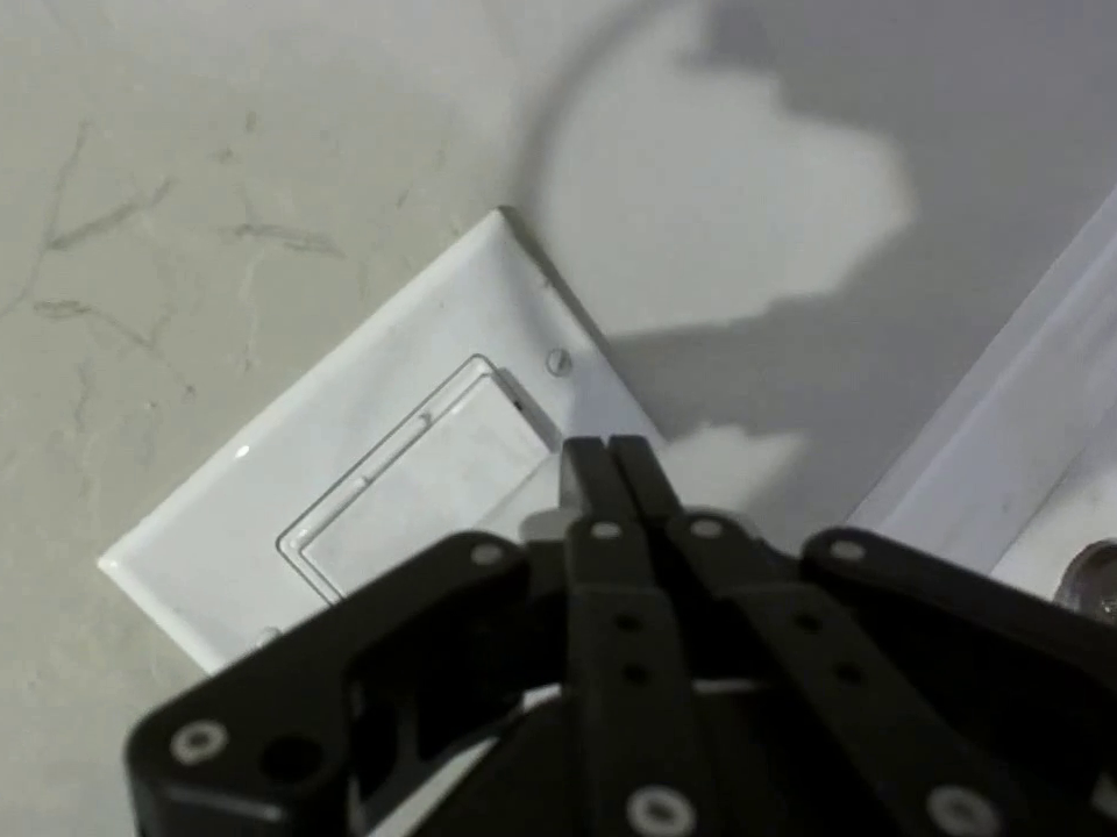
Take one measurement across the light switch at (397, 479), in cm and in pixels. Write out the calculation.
Actual span ≈ 13.1 cm
Endpoints: (190, 656), (584, 321)
Span in the image = √((584 − 190)² + (656 − 321)²) = 517 px
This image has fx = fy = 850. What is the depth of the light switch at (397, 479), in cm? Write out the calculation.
Distance from the camera = focal length × actual span ÷ span in the image = 850 × 13.1 ÷ 517 = 21.5 cm
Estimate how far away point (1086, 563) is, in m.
0.34
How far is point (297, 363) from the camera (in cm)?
20.1
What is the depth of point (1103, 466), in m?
0.34
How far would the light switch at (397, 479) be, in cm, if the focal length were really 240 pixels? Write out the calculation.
Distance from the camera = focal length × actual span ÷ span in the image = 240 × 13.1 ÷ 517 = 6.1 cm
